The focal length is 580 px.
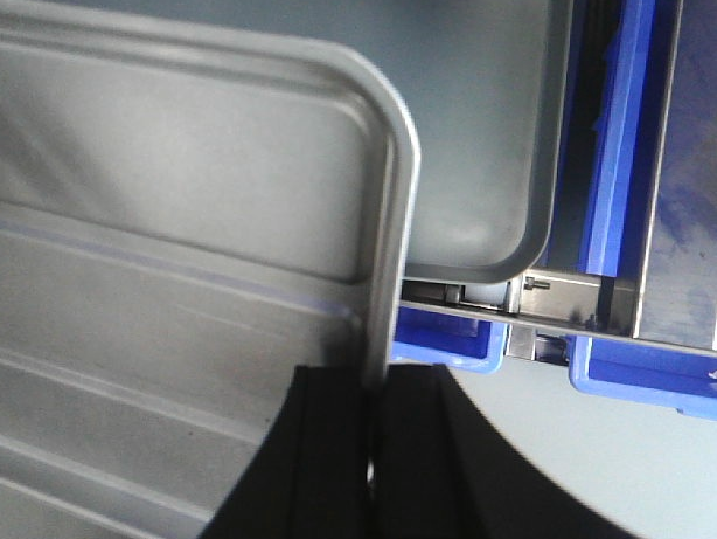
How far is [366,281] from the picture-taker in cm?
12.7

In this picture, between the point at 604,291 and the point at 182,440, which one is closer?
the point at 182,440

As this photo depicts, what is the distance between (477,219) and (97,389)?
0.20 m

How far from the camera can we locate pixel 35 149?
157 mm

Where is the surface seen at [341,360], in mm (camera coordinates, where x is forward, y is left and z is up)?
(137, 4, -21)

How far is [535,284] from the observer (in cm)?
33.2

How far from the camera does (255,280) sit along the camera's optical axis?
14.7 cm

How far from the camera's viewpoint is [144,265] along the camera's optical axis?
15.8cm

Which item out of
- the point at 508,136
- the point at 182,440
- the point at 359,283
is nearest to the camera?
the point at 359,283

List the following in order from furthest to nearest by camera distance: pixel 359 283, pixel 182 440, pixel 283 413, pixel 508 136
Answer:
pixel 508 136, pixel 182 440, pixel 359 283, pixel 283 413

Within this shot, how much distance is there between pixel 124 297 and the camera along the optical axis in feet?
0.54

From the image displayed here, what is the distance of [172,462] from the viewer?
17.5cm

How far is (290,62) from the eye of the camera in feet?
0.37

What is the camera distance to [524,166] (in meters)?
0.30

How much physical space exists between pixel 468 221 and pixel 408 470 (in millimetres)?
229

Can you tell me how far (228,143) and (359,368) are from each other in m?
0.06

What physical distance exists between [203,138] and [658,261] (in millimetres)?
219

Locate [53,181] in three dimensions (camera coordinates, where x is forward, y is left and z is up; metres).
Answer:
(0.160, 0.084, 0.024)

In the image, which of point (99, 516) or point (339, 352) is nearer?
point (339, 352)

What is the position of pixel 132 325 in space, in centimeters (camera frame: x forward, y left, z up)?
(16.5, 6.3, -1.6)

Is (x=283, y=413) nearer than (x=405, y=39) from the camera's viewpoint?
Yes

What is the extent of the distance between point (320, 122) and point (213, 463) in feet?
0.34

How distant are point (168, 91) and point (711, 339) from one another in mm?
253
